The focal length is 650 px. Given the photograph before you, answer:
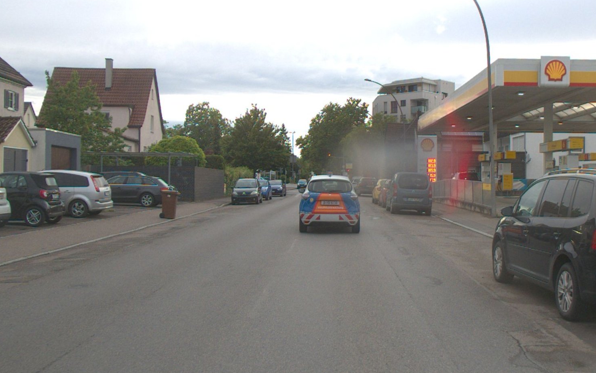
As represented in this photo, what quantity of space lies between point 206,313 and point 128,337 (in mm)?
1116

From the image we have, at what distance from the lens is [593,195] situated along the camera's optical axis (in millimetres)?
7033

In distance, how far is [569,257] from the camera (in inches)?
293

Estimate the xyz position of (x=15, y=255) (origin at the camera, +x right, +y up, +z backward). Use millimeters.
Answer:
(-5874, -1361, -14060)

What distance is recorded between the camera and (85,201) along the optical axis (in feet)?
76.8

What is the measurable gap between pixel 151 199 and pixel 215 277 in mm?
21733

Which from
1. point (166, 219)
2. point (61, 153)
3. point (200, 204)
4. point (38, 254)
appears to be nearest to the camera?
point (38, 254)

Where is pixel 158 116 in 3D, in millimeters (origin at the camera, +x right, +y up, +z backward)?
(-12989, 6246, -61914)

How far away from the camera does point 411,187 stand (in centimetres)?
2791

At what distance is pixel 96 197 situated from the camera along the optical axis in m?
23.5

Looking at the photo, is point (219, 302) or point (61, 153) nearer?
point (219, 302)

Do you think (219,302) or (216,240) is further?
(216,240)

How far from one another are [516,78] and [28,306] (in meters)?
22.6

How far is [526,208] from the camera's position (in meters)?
9.38

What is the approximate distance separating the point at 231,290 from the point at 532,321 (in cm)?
408

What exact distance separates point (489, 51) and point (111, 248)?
1691cm

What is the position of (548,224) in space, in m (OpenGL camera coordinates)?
(3.11, -0.44, -7.92)

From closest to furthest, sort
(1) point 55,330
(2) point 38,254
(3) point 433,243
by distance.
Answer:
(1) point 55,330
(2) point 38,254
(3) point 433,243

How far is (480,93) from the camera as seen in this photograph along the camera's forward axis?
97.0 feet

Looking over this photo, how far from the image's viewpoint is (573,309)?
23.3 feet

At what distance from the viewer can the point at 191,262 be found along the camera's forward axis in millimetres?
12483

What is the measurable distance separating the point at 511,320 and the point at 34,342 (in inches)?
194

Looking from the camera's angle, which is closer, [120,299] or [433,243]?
[120,299]
